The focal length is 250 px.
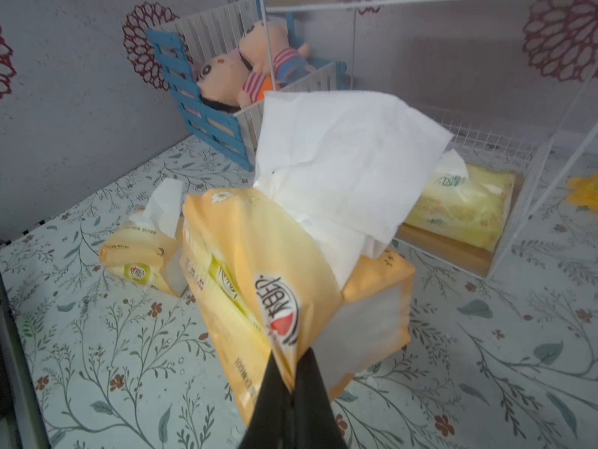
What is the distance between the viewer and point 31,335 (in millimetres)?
318

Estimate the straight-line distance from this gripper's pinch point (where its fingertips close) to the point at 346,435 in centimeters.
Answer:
17.8

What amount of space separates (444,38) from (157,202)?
1.865 feet

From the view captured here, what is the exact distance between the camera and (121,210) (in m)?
0.471

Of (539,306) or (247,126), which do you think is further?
(247,126)

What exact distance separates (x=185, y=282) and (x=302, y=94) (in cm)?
27.6

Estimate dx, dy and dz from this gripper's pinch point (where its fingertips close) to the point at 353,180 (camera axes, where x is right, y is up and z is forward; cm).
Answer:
(2.9, 6.9, 2.6)

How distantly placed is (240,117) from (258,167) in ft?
1.062

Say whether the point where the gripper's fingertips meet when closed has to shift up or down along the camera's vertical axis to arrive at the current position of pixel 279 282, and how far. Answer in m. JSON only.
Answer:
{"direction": "up", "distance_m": 0.030}

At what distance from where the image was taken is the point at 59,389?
0.891 feet

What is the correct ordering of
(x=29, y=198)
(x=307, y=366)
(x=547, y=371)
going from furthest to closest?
1. (x=29, y=198)
2. (x=547, y=371)
3. (x=307, y=366)

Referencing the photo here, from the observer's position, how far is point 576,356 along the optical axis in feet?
0.788

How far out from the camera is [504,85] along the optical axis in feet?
1.512

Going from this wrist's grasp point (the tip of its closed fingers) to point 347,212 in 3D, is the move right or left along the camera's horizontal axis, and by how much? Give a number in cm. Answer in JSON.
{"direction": "right", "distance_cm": 2.6}

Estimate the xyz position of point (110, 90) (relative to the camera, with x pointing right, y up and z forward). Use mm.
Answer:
(-433, 286, 556)

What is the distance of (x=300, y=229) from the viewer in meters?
0.125

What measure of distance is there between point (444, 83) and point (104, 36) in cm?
71.9

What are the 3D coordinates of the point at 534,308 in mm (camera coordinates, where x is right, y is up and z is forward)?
(246, -82, 272)

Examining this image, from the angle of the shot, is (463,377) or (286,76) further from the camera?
(286,76)

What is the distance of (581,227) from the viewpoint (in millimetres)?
328

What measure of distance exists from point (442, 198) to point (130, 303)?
0.420m

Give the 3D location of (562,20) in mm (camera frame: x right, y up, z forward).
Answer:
(391, 283, 380)

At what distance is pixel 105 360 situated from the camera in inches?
11.25

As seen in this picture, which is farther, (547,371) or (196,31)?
(196,31)

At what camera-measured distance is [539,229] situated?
0.334m

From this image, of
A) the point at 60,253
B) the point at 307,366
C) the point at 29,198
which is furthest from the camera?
the point at 29,198

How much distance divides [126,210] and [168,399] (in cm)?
34.9
